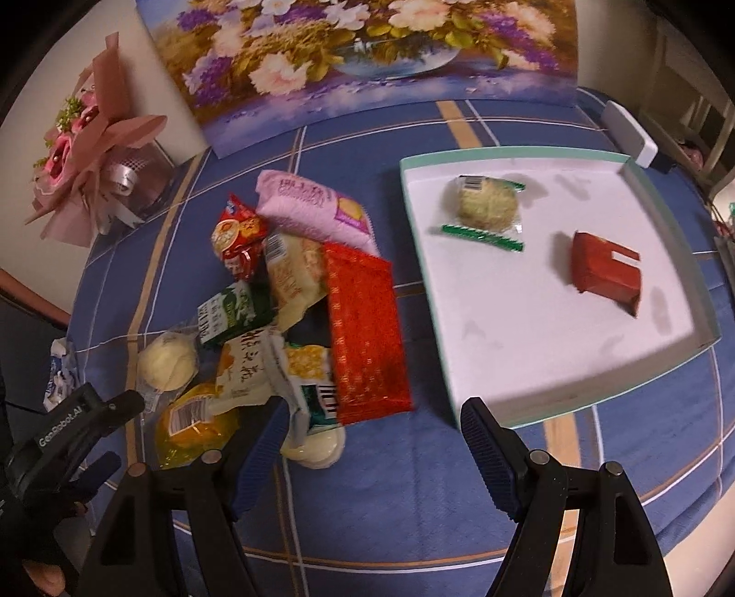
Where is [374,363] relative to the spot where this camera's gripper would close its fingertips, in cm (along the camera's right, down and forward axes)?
(0.0, -1.2, 4.0)

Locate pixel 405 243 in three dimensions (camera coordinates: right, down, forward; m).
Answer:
(0.027, -0.065, 0.223)

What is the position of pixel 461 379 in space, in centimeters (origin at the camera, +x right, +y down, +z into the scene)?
(5.9, 3.8, 17.8)

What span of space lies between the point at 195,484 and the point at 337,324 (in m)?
0.120

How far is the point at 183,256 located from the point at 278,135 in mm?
222

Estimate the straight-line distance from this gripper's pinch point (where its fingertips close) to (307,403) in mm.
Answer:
35

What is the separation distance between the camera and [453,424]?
171 millimetres

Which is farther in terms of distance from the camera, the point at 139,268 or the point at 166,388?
the point at 139,268

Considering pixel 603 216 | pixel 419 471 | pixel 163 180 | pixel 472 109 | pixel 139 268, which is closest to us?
pixel 419 471

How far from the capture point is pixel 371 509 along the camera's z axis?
0.161 m

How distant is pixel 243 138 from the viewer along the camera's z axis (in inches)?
12.93

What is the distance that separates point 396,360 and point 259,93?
15.38 inches

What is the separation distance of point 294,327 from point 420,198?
156 mm

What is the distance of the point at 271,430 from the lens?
0.289 ft

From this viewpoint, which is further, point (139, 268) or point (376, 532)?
point (139, 268)

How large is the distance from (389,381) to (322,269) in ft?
0.300

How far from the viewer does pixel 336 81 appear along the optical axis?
26.9cm

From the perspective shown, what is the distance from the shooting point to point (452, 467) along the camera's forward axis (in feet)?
0.530

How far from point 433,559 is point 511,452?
14.0cm

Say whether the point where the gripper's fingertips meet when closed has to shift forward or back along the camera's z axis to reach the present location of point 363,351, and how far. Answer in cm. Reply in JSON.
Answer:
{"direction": "forward", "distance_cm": 3.8}

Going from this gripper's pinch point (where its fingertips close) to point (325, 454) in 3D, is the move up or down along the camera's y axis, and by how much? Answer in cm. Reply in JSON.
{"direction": "down", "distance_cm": 5.1}

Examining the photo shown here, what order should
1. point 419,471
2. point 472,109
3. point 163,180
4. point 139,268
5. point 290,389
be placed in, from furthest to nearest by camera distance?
point 163,180
point 139,268
point 472,109
point 419,471
point 290,389

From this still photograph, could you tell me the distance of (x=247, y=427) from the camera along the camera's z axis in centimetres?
8.3

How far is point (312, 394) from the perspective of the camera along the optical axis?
14.4 cm

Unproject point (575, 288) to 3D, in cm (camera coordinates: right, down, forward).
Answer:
(15.9, -2.7, 17.8)

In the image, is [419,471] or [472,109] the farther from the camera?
[472,109]

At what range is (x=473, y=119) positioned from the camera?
0.267 meters
